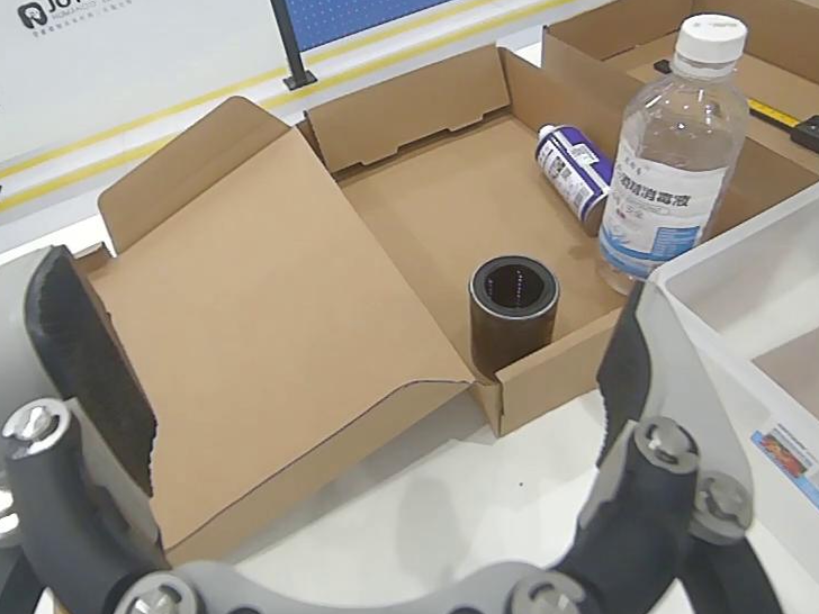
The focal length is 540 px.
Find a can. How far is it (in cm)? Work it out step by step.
Location: (572, 163)
Opposite edges: (556, 190), (603, 154)
Apparent span = sqrt((603 - 556)**2 + (190 - 154)**2) = 59 px
True span ~ 4.4 cm
Depth = focal length * true span / apparent span = 540 * 4.4 / 59 = 40.3 cm
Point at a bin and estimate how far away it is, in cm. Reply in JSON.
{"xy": [771, 412], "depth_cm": 23.0}
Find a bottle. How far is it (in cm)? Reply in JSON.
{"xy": [674, 163], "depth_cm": 29.0}
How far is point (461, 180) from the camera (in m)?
0.493
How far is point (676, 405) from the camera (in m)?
0.091
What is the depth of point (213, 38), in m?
2.299
